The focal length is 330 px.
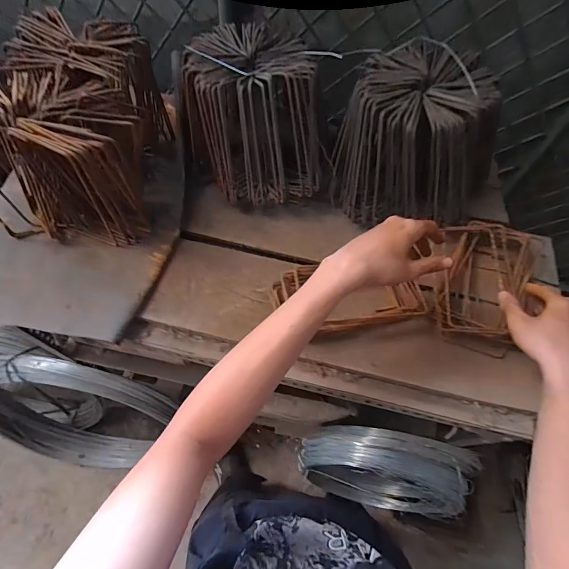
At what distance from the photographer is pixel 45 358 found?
2.844 feet

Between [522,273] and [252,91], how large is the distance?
50.2 centimetres

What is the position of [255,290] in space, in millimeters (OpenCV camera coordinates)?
(-49, 10, 555)

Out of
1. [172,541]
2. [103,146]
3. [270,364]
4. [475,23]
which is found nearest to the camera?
[172,541]

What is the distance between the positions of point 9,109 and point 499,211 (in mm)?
823

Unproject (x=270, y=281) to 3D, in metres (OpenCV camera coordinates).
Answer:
(-0.025, -0.005, 0.565)

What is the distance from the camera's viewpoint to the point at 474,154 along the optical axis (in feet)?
1.652

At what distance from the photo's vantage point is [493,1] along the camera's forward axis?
649mm

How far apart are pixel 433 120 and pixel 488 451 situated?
1081 mm

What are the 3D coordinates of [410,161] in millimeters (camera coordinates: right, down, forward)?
(193, -188, 503)

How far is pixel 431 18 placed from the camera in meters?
0.694

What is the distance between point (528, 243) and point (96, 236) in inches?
28.48

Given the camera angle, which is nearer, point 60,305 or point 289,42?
point 60,305

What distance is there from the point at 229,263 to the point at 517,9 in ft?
2.454

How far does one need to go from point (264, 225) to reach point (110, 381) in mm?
689

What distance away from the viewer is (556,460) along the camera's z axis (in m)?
0.326

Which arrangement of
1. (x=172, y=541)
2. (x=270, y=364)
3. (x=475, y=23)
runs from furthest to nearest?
(x=475, y=23)
(x=270, y=364)
(x=172, y=541)

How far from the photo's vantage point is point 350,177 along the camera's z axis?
0.572m

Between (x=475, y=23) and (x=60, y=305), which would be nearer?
(x=60, y=305)

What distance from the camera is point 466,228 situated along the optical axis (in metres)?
0.584

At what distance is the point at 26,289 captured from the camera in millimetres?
522

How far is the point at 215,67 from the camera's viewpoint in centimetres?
52.2

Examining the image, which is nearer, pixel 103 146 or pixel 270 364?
pixel 270 364
